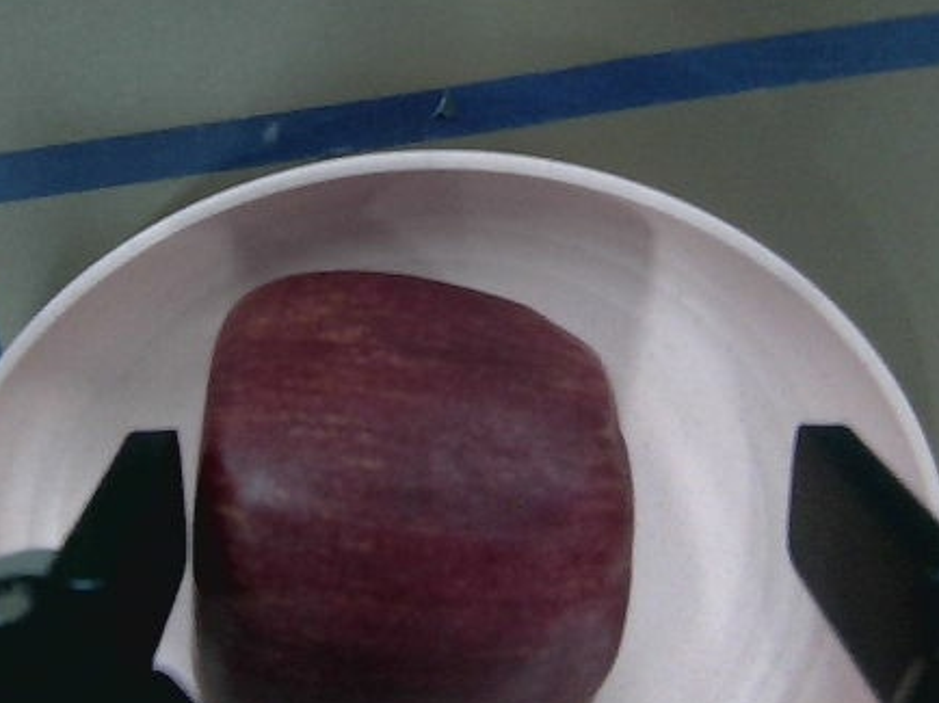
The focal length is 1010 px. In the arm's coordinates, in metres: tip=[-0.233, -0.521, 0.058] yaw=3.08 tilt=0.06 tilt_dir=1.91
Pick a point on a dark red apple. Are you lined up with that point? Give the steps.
Dark red apple: at (416, 505)
Where the gripper would land: (483, 456)
Error right in the picture ≈ -0.010 m
Error up in the picture ≈ 0.006 m (measured in the arm's xy plane; from this camera angle, the point appears below the landing spot)
Picture right, in the arm's axes = (cos(yaw), sin(yaw)) = (cos(3.08), sin(3.08)) = (-0.998, 0.062)
Picture up, in the arm's axes = (-sin(yaw), cos(yaw)) = (-0.062, -0.998)
Move = error right × picture right + error up × picture up = -0.010 × (-0.998, 0.062) + 0.006 × (-0.062, -0.998) = (0.010, -0.007) m
Target = tip + move = (-0.233, -0.521) + (0.010, -0.007) = (-0.223, -0.528) m
Distance to move = √(0.010² + (-0.007)²) = 0.012 m
Lined up (within 0.02 m)? 0.012 < 0.02, so yes
